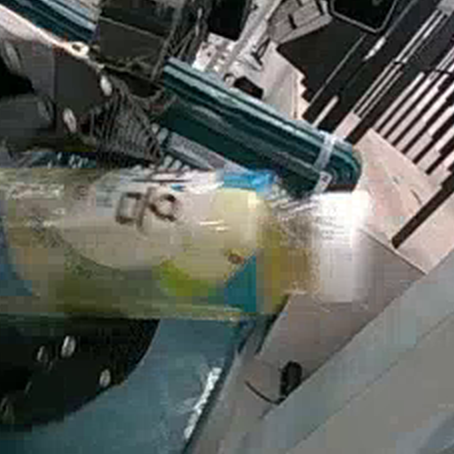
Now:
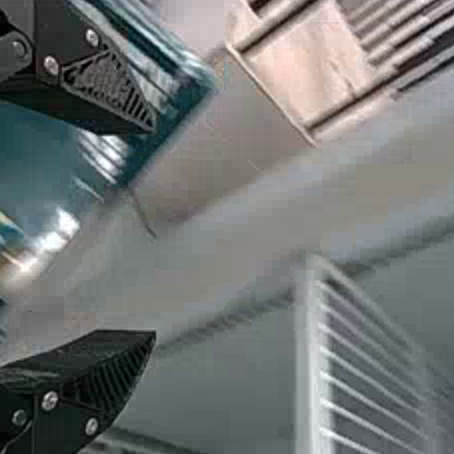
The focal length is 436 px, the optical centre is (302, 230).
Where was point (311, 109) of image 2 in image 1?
[390, 225]
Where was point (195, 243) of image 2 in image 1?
[355, 387]
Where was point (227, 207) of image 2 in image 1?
[383, 330]
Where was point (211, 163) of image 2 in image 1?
[302, 301]
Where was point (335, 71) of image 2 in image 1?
[397, 184]
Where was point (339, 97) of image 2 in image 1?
[409, 208]
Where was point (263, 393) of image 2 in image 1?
out of view
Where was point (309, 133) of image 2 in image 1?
[395, 246]
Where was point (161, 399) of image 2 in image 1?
out of view
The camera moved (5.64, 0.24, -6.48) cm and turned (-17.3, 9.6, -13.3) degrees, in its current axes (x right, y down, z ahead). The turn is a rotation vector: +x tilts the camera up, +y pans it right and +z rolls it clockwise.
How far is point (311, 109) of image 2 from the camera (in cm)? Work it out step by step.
In image 1: (390, 225)
Lens distortion: small
With the camera's turn undone = (390, 225) rotated by (17.3, -9.6, 13.3) degrees = (332, 104)
Parallax in x = 332 − 311 = 21 px
Pixels from centre = 332 − 302 = 30 px
Depth = (focal length × move right − pixels from centre × move ahead) ÷ parallax = (436 × 5.64 − 30 × (-6.48)) ÷ 21 = (2459.04 − (-194.4)) ÷ 21 = 2653.44 ÷ 21 = 126.4 cm
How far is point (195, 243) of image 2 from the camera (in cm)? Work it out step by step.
In image 1: (355, 387)
Lens distortion: small
With the camera's turn undone = (355, 387) rotated by (17.3, -9.6, 13.3) degrees = (260, 249)
Parallax in x = 260 − 195 = 65 px
Pixels from centre = 260 − 302 = -42 px
Depth = (focal length × move right − pixels from centre × move ahead) ÷ parallax = (436 × 5.64 − (-42) × (-6.48)) ÷ 65 = (2459.04 − 272.16) ÷ 65 = 2186.88 ÷ 65 = 33.6 cm
